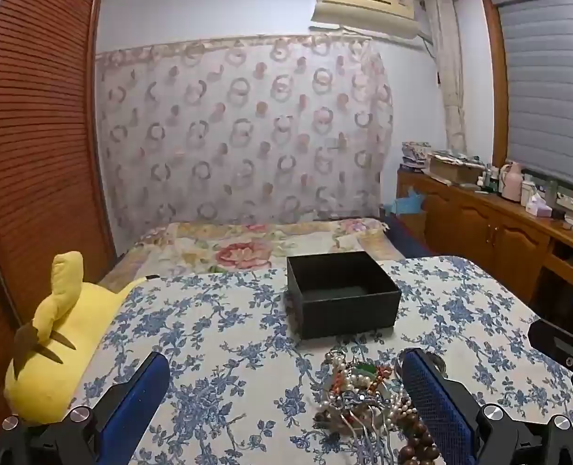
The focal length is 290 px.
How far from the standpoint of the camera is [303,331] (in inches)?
13.08

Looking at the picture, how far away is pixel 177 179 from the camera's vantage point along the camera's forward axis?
208.8cm

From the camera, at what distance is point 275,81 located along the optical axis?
1980 mm

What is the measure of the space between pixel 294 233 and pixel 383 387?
4.080ft

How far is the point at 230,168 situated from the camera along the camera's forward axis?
2.14m

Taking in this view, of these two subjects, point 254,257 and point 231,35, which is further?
point 231,35

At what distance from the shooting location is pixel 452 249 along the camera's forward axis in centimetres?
169.0

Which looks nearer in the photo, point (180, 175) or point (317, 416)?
point (317, 416)

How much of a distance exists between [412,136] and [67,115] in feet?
8.03

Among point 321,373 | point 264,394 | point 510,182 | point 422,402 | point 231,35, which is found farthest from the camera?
point 231,35

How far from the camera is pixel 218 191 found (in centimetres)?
217.3

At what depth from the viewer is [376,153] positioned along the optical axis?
2.23 metres

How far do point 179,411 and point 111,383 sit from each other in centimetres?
9.9

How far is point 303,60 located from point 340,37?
1.284ft

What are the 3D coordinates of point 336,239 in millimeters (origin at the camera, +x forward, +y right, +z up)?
(1397, 246, -33)

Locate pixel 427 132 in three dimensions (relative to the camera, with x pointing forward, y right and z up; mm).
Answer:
(2263, 1253, 935)

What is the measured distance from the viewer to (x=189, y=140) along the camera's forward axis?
2013mm

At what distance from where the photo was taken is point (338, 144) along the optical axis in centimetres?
219.1

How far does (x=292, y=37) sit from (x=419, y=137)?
4.472 ft

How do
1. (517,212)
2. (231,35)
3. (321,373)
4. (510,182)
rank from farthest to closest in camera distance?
(231,35)
(510,182)
(517,212)
(321,373)

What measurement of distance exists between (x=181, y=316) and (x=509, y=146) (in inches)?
88.42

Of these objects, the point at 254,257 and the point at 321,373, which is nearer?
the point at 321,373

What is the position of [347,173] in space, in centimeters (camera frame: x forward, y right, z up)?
(227.1, 49.4, 48.3)
